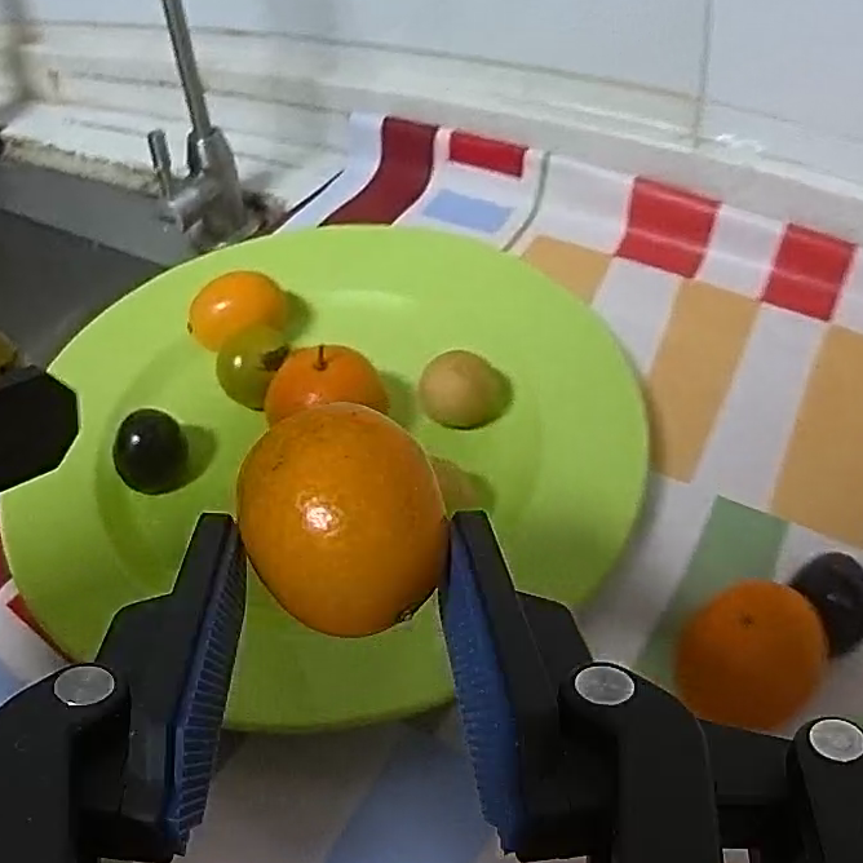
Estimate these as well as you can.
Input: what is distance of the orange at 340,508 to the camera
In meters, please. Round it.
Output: Roughly 0.11 meters from the viewpoint.
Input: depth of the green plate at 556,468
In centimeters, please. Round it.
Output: 24 centimeters or so.
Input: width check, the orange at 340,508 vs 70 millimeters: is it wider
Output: no
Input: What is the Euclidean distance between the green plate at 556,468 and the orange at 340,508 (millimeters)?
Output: The distance is about 153 millimeters.
